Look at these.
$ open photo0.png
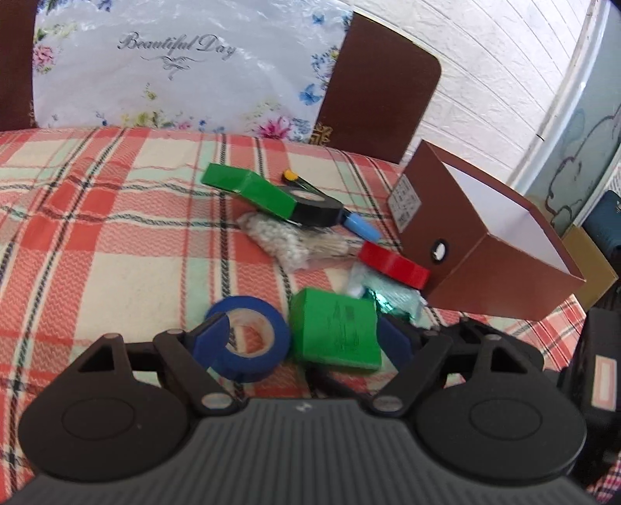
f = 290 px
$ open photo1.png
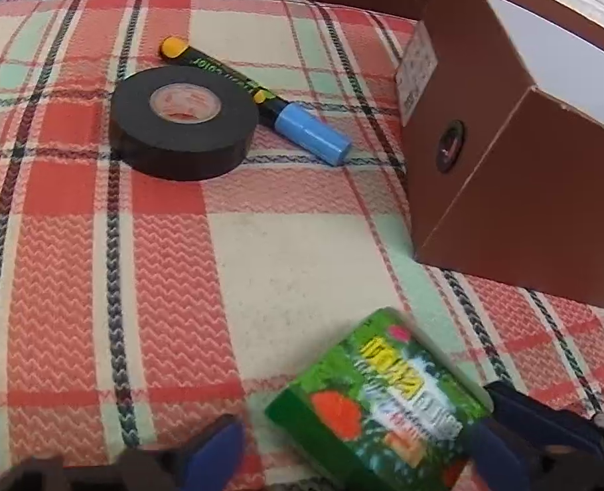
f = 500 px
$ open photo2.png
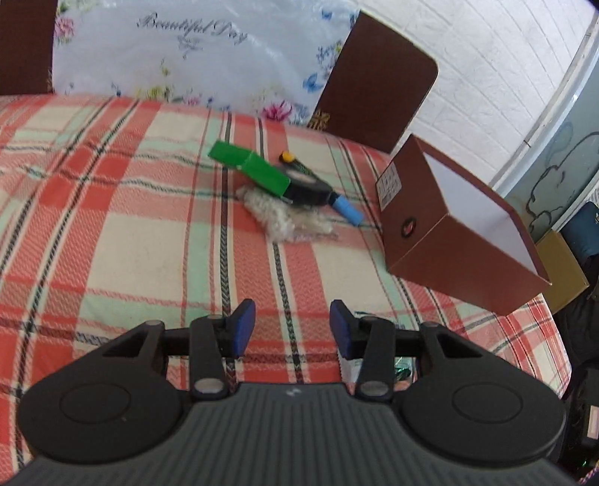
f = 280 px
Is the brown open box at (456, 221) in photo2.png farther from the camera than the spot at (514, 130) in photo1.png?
Yes
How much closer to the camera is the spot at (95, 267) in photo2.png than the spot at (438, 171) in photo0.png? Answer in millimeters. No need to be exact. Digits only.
104
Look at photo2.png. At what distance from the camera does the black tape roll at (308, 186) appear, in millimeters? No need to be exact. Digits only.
267
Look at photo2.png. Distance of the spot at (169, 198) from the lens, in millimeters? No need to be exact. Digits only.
236
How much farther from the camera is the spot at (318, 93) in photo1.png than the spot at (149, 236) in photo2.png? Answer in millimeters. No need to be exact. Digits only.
85
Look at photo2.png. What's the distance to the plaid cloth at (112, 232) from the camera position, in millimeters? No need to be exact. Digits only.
191
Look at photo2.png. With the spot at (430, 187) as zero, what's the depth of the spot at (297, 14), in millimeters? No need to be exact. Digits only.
43
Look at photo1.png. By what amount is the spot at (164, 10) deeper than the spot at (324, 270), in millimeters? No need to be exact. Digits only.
115
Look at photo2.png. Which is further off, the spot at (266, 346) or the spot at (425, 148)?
spot at (425, 148)
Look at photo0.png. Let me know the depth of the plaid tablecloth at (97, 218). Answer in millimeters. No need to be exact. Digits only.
200
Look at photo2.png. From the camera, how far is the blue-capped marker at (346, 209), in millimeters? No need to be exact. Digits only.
319
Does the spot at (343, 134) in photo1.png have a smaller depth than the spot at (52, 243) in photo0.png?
No
